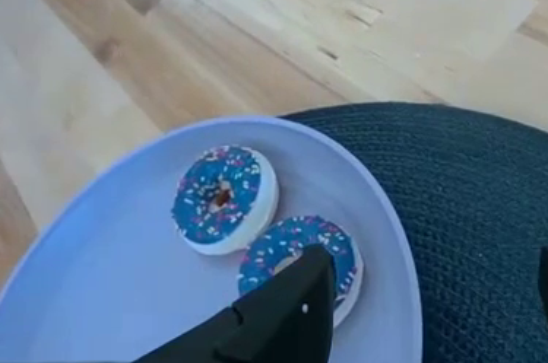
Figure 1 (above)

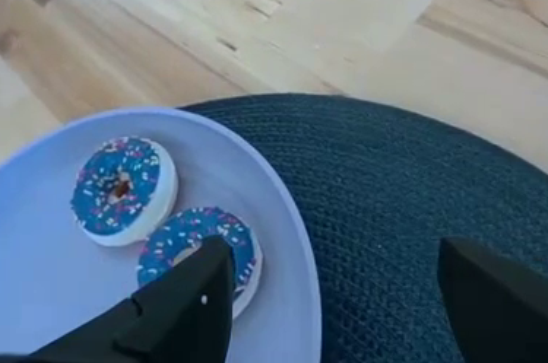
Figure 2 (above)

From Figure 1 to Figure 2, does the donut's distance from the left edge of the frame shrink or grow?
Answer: shrink
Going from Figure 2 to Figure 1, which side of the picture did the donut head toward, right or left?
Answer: right
